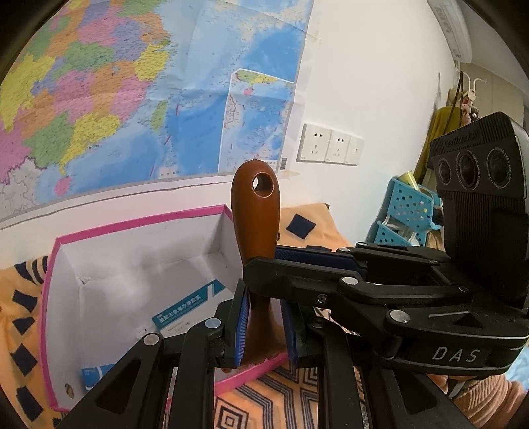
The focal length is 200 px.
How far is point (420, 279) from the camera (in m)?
0.10
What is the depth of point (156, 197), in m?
0.30
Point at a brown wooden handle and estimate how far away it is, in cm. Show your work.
Position in the image: (256, 203)
Endpoints: (255, 159), (255, 256)
Size in the image = 256 − 159 = 97 px
Physical size ≈ 4.6 cm
Distance = focal length × physical size ÷ size in the image = 200 × 4.6 ÷ 97 = 9.5 cm
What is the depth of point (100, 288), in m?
0.25
